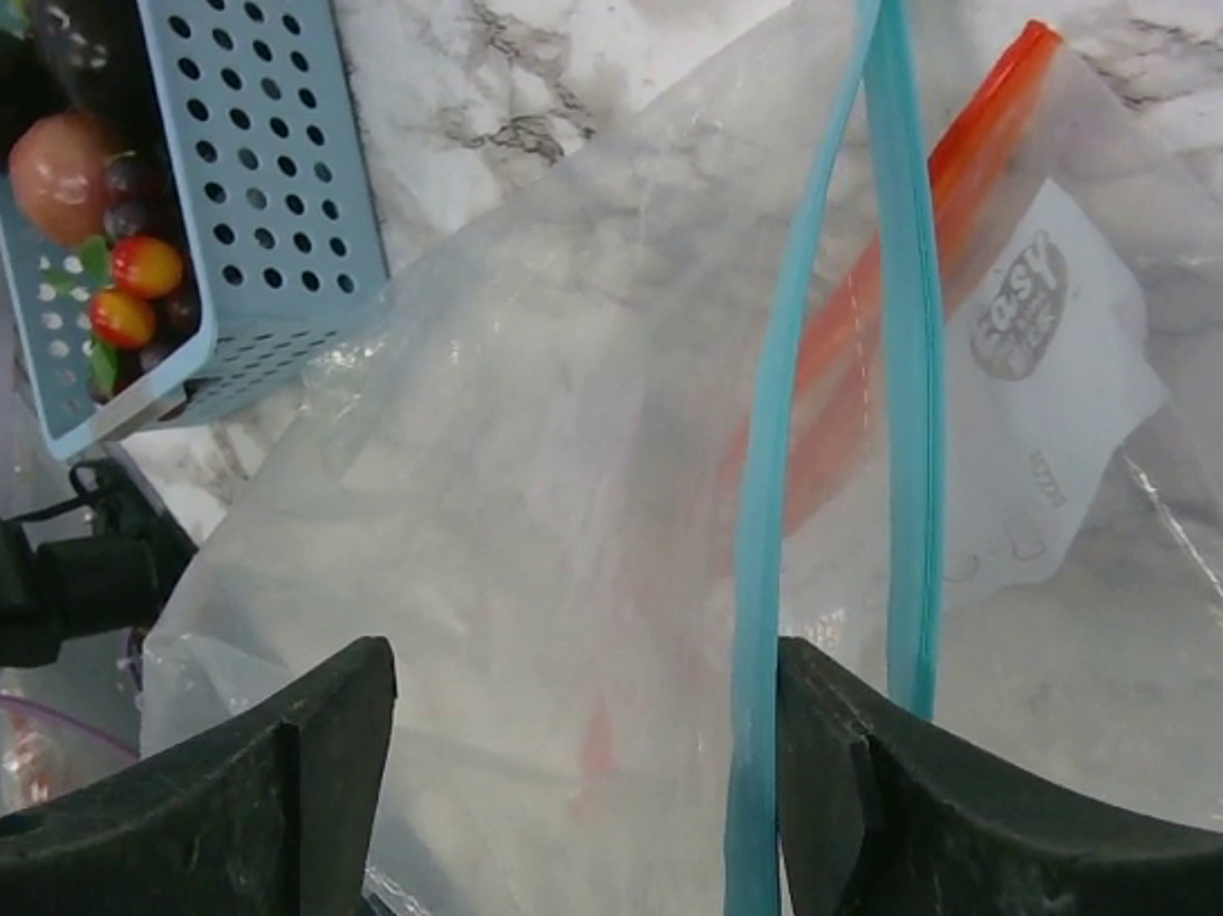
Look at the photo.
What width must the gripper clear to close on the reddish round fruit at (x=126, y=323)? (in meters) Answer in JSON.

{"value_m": 0.025}

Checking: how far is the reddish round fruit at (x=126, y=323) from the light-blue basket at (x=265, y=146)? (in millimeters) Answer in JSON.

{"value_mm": 97}

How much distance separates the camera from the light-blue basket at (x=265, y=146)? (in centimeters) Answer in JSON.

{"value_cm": 32.6}

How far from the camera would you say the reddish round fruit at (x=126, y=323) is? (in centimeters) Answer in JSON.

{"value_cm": 36.0}

